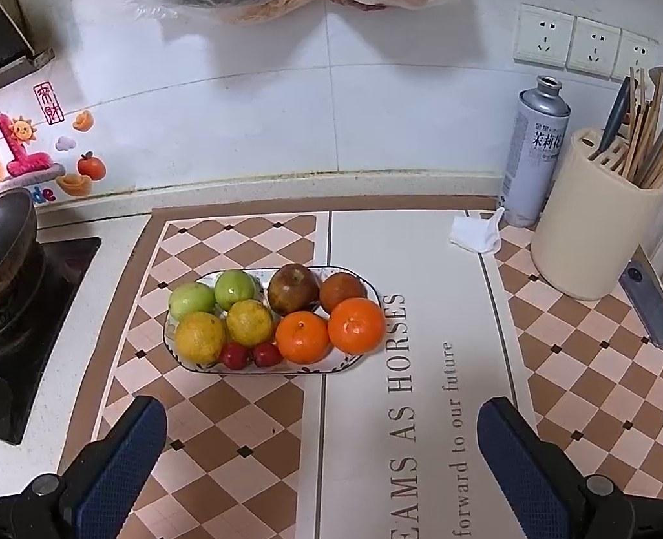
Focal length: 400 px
Please compute the straight-line distance between the surface at column 100, row 466 and the oval plate @ column 331, row 363. [centimeters] Digits only. -> 38.3
Please compute the straight-line distance between the utensil holder @ column 598, row 215 and the surface at column 654, row 267. [centimeters] Digits only. -> 34.4
Please compute the straight-line distance between the crumpled tissue @ column 475, row 234 and the knife @ column 650, row 302. [centimeters] Digits only. -> 31.7
Please compute the straight-line distance between the spray can @ column 537, row 150 and the surface at column 622, row 181. [centimeters] Digits only. -> 15.7
